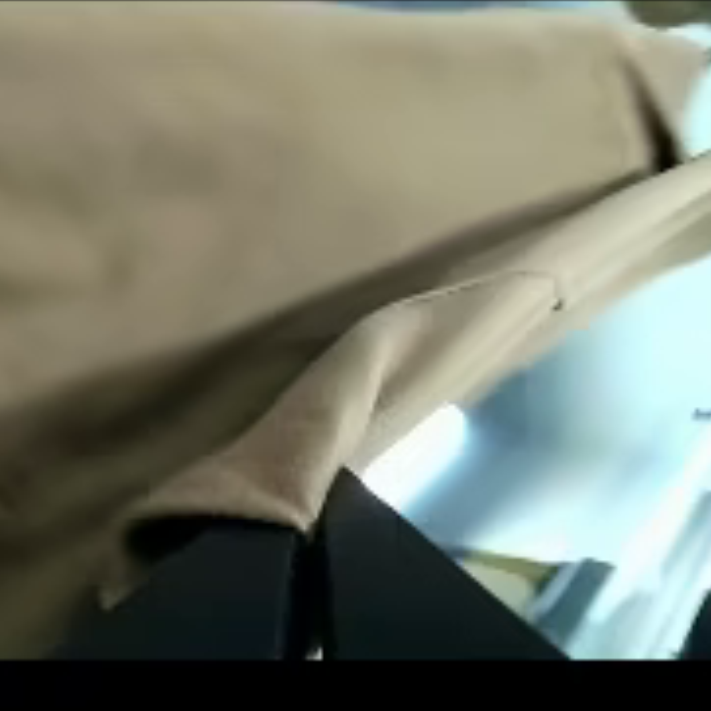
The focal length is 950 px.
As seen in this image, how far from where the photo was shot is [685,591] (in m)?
0.789

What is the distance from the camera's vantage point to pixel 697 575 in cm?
80.8

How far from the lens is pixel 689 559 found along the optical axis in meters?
0.817

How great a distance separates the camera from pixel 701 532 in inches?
33.47

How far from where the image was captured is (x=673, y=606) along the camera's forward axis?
0.769 m
